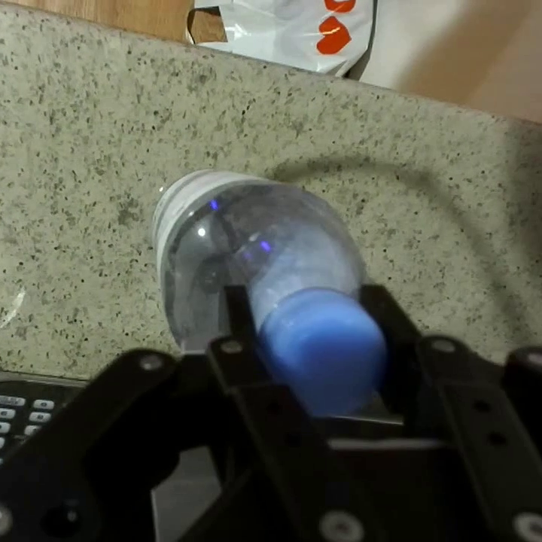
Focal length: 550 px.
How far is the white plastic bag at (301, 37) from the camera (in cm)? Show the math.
Actual span ≈ 27.0 cm
Opposite edges: (226, 37), (369, 37)
Span in the image = 369 − 226 = 143 px
Distance from the camera = focal length × actual span / span in the image = 550 × 27.0 / 143 = 103.8 cm
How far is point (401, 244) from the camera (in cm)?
41.4
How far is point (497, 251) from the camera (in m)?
0.429
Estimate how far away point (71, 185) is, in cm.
36.5
